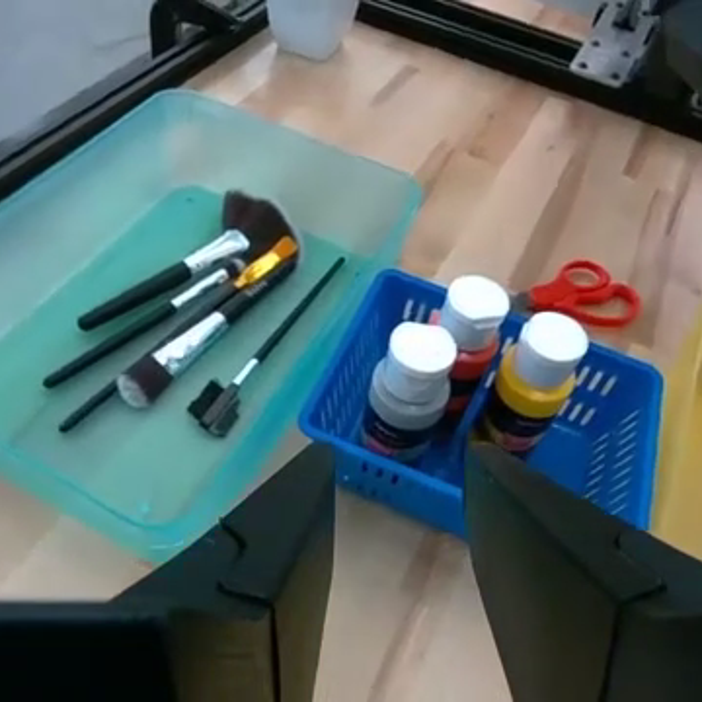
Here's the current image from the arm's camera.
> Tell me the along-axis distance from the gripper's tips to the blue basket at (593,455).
About 20.2 cm.
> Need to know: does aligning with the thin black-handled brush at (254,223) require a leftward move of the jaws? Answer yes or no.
Yes.
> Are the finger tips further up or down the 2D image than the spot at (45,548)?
Up.
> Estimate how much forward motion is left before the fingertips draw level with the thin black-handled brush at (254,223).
About 32.3 cm.
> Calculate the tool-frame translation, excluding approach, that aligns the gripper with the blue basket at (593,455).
Right: 12.2 cm, down: 10.8 cm.
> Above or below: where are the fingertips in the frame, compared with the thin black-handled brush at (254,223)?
Below.
